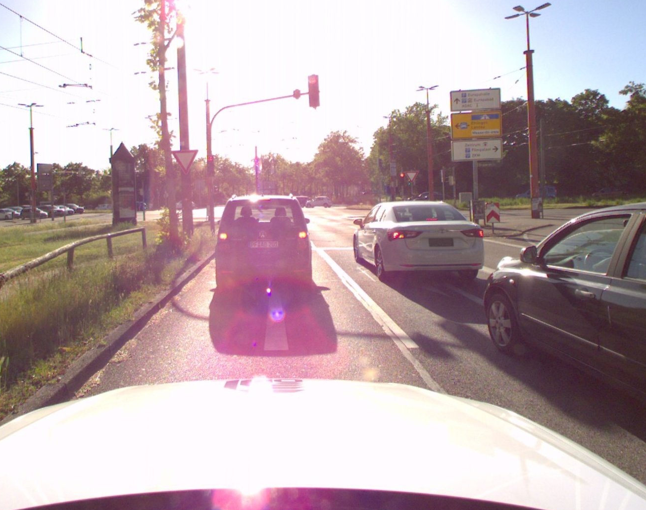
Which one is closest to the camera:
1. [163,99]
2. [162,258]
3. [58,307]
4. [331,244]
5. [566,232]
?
[566,232]

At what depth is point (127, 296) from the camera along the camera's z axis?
6677mm

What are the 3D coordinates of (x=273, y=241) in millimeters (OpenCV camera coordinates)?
(-878, -226, 8124)

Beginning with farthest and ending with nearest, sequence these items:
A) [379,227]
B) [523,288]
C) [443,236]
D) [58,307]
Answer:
[379,227] → [443,236] → [58,307] → [523,288]

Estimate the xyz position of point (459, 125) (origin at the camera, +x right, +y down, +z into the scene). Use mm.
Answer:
(6159, -5935, 22786)

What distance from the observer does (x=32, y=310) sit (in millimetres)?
4863

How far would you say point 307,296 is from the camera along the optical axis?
315 inches

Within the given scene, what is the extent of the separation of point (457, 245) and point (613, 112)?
7261cm

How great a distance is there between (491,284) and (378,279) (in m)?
4.01

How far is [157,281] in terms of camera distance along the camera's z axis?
804 centimetres

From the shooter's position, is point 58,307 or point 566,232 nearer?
point 566,232

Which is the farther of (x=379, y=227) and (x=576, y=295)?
(x=379, y=227)

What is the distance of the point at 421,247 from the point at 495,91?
1682 cm

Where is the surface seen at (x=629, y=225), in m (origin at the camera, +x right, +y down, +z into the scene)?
(2.07, -0.22, 3.63)

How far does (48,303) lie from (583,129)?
228 feet

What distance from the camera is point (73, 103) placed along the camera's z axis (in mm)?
20532

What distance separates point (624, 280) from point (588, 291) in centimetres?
28

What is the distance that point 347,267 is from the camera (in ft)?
35.3

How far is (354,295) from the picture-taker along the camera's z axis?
7.79m

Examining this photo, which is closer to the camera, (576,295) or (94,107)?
(576,295)

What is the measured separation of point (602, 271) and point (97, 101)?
2155 cm

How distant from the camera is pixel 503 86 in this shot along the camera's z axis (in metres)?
22.2

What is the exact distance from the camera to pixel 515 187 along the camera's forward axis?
7182 cm
